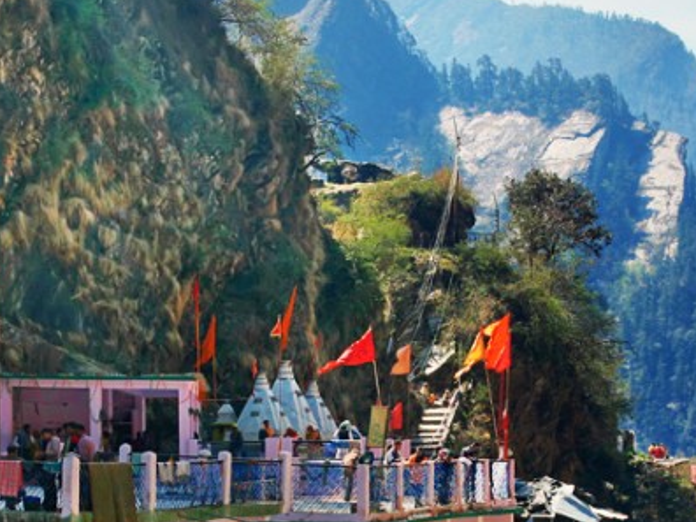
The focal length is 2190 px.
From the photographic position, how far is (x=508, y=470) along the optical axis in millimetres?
36253

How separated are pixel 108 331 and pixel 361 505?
19.2m

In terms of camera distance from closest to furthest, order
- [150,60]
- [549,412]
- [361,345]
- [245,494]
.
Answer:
[245,494] < [361,345] < [150,60] < [549,412]

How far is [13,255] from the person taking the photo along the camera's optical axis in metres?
46.2

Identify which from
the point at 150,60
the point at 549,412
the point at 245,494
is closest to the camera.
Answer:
the point at 245,494

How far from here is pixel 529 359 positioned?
6828 centimetres

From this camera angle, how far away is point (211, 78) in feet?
194

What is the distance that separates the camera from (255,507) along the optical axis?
29.7 meters

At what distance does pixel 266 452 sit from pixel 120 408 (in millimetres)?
7244

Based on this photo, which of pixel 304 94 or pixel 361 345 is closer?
pixel 361 345

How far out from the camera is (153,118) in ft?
175

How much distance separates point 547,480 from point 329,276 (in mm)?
17784

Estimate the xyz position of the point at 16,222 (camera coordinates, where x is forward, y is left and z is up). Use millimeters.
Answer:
(46375, 7061, 825)

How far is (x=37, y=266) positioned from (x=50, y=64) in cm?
511

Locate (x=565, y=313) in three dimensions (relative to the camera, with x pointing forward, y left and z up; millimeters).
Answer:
(70973, -7006, -1704)

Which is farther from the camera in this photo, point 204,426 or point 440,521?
point 204,426

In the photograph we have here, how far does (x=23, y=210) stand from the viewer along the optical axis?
46.8 metres

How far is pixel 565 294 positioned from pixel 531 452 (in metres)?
8.93

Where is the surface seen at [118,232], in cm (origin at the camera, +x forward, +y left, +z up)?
(5005, 527, 65)

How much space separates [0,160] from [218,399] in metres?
8.49

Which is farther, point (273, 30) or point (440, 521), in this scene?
point (273, 30)

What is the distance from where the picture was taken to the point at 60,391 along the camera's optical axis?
39.6 metres

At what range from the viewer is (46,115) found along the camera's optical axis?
159 feet
